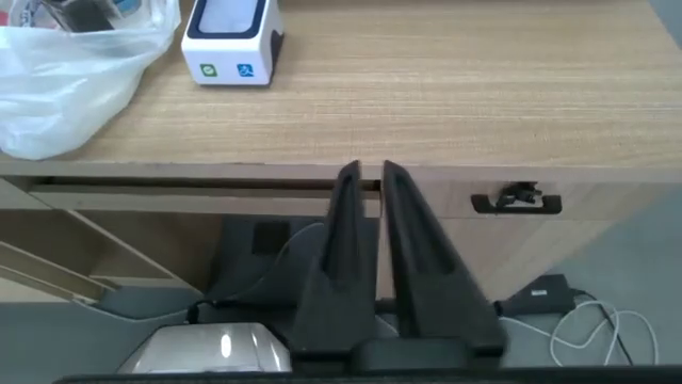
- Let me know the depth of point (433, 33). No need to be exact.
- 495 mm
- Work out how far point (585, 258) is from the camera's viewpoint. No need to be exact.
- 1080 mm
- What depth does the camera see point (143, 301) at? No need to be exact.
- 1004 mm
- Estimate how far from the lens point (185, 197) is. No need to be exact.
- 437 mm
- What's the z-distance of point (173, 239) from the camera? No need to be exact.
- 893 mm
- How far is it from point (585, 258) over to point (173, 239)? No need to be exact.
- 1216 mm
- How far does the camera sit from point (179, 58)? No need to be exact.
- 476 mm
